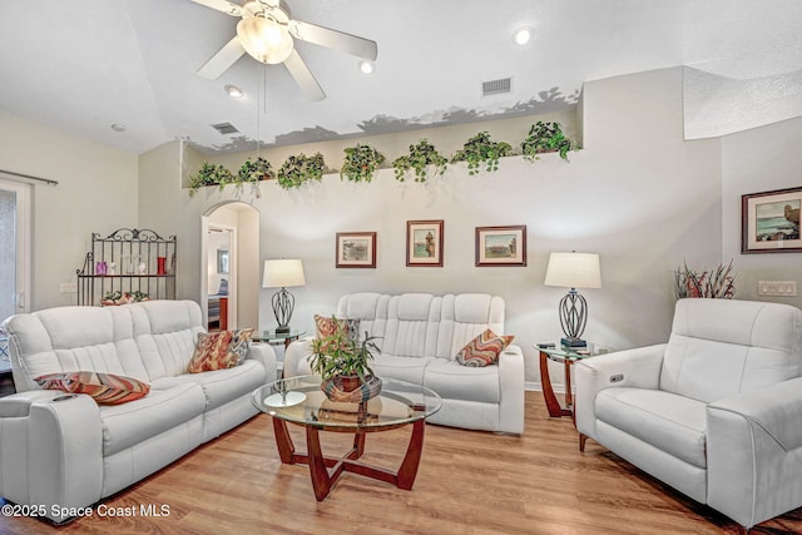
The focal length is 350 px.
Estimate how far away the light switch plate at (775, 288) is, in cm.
292.0
